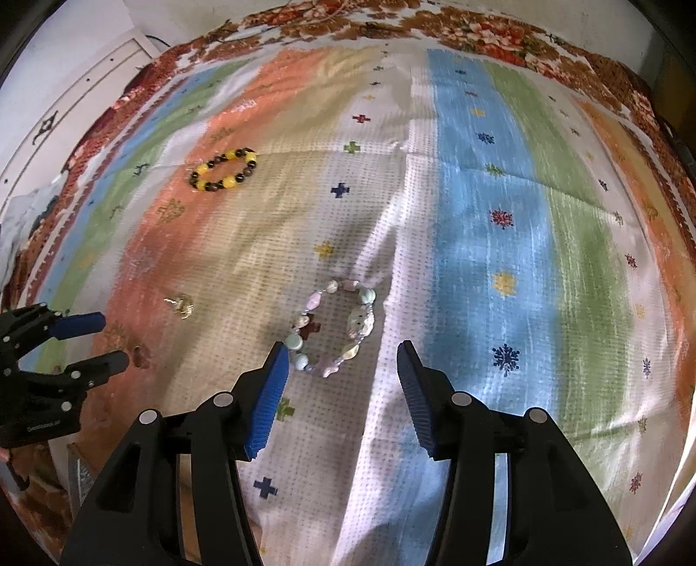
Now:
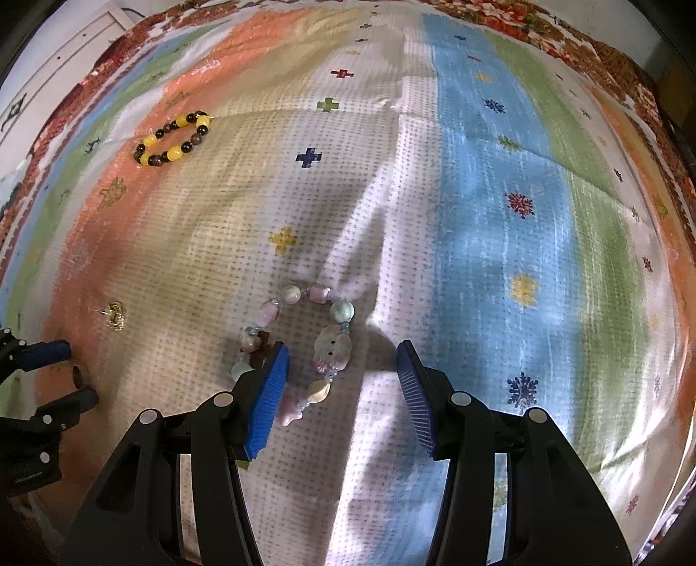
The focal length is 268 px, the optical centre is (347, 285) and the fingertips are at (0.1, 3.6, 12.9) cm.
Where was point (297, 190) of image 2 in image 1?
[332, 215]
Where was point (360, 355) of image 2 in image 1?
[379, 325]
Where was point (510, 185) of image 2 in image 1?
[494, 204]
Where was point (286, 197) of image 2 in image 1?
[324, 219]
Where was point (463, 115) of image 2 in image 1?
[457, 150]
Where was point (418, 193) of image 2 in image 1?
[421, 215]
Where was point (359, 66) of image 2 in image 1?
[374, 110]
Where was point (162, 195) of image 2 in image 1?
[222, 215]
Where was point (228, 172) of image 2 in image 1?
[278, 199]
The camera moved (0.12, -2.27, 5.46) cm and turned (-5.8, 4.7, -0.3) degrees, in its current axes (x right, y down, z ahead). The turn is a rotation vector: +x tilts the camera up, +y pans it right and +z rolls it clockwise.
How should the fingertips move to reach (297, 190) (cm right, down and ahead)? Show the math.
In image 1: (332, 215)
Lens distortion: too large to triangulate
Depth ~ 14.8 cm
Right of the camera ~ -2.9 cm
Down from the camera ~ -5.5 cm
Offset = (right, down, depth) - fingertips = (-2.9, -5.5, 14.8) - (0.1, 3.6, 12.9) = (-3.0, -9.1, 1.9) cm
Would the fingertips close on that exact spot? no
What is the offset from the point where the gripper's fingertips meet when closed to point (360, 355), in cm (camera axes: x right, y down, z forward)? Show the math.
In image 1: (379, 325)
Lens distortion: small
Corrected for the turn = (379, 325) rotated by (5.8, -4.7, 0.3) degrees = (357, 298)
Parallax in y = 298 - 355 = -57 px
Pixels from centre = 298 - 285 = 13 px
Depth = (focal length * move down - pixels from centre * move ahead) / parallax = (268 * (-2.27) - 13 * 5.46) / (-57) = (-608.36 - 70.98) / (-57) = -679.34 / (-57) = 11.9 cm
Right of the camera = (x - centre x) * depth / focal length = (360 - 347) * 11.9 / 268 = 0.6 cm
Down from the camera = (y - centre y) * depth / focal length = (355 - 285) * 11.9 / 268 = 3.1 cm
Offset = (right, down, depth) - fingertips = (0.6, 3.1, 11.9) - (0.1, 3.6, 12.9) = (0.5, -0.5, -1.0) cm
Would the fingertips close on that exact spot? yes
